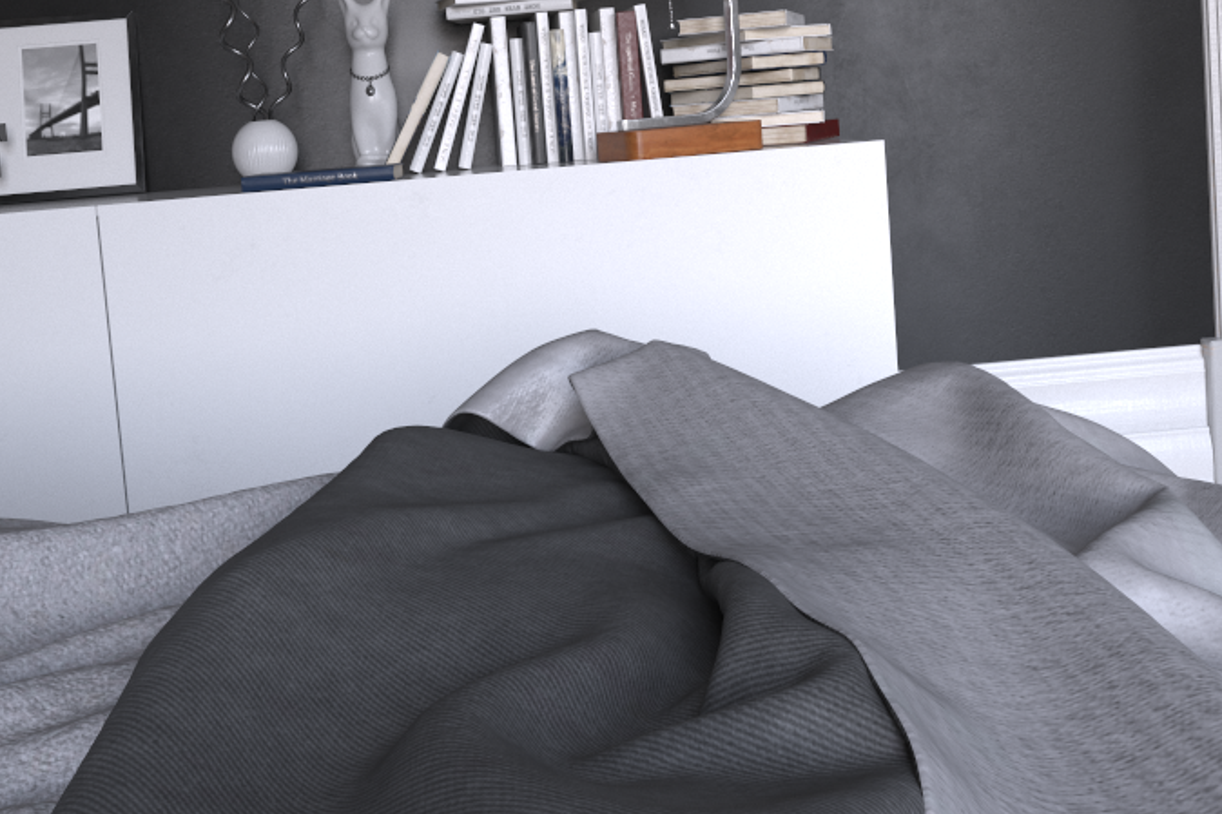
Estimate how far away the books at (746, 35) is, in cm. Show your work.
Opposite edges: (662, 46), (830, 35)
Physical size ≈ 35.6 cm
Size in the image = sqrt((830 - 662)^2 + (46 - 35)^2) = 168 px
Focal length ≈ 1610 px
Distance = focal length * physical size / size in the image = 1610 * 35.6 / 168 = 341.2 cm
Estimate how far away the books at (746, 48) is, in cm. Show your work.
Opposite edges: (659, 56), (831, 40)
Physical size ≈ 36.5 cm
Size in the image = sqrt((831 - 659)^2 + (56 - 40)^2) = 173 px
Distance = focal length * physical size / size in the image = 1610 * 36.5 / 173 = 339.7 cm
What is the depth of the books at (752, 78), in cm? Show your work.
Opposite edges: (663, 88), (821, 73)
Physical size ≈ 33.6 cm
Size in the image = sqrt((821 - 663)^2 + (88 - 73)^2) = 159 px
Distance = focal length * physical size / size in the image = 1610 * 33.6 / 159 = 340.2 cm
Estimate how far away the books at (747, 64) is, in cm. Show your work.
Opposite edges: (669, 70), (824, 58)
Physical size ≈ 32.8 cm
Size in the image = sqrt((824 - 669)^2 + (70 - 58)^2) = 155 px
Distance = focal length * physical size / size in the image = 1610 * 32.8 / 155 = 340.7 cm
